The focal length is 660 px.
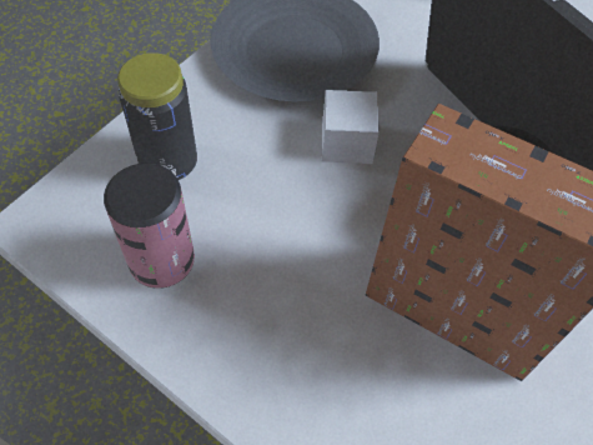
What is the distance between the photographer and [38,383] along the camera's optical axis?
128.0 cm

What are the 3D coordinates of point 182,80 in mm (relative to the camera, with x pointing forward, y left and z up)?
(618, 108, 135)

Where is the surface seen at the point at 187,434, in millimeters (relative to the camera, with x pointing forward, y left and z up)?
(1240, 204, -396)

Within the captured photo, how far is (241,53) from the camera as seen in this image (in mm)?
802

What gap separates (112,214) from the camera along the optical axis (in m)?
0.542

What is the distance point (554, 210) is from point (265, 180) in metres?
0.344

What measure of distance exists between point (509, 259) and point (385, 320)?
7.13 inches

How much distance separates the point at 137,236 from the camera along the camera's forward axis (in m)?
0.552

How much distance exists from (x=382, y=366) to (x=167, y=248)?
0.730ft

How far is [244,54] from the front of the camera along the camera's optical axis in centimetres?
80.3

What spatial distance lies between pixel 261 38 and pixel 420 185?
16.88 inches

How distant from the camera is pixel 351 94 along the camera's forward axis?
2.316ft

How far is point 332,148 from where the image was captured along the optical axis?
0.705 metres

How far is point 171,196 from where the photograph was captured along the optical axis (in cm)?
55.1

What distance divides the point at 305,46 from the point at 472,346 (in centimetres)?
41.9

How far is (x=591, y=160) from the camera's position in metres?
0.622

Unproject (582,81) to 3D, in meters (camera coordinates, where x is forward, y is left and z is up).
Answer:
(0.573, -0.246, 0.121)
